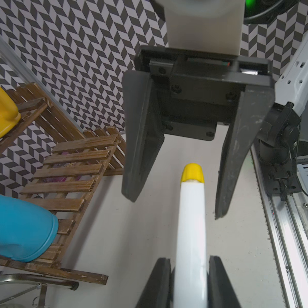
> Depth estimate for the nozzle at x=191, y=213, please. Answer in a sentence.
The nozzle at x=191, y=213 sits 3.5 inches from the camera.
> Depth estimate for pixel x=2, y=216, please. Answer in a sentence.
Pixel x=2, y=216 sits 9.9 inches from the camera.
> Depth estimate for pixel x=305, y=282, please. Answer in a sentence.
Pixel x=305, y=282 sits 9.8 inches from the camera.
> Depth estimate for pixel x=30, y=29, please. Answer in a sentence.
Pixel x=30, y=29 sits 24.5 inches from the camera.
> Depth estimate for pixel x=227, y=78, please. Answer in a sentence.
Pixel x=227, y=78 sits 4.4 inches from the camera.
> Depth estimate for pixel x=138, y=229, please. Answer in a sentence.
Pixel x=138, y=229 sits 16.5 inches from the camera.
